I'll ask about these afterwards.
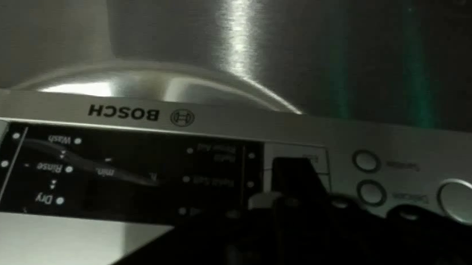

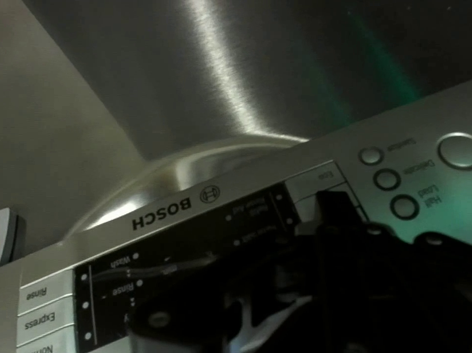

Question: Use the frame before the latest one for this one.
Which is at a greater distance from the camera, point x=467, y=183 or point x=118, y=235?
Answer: Point x=467, y=183, I'd say.

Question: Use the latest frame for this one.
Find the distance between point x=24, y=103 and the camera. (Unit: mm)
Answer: Roughly 373 millimetres from the viewpoint.

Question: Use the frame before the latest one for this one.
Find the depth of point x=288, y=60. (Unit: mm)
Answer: That's 271 millimetres.

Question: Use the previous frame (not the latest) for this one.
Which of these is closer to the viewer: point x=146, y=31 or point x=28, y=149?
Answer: Point x=28, y=149 is nearer.

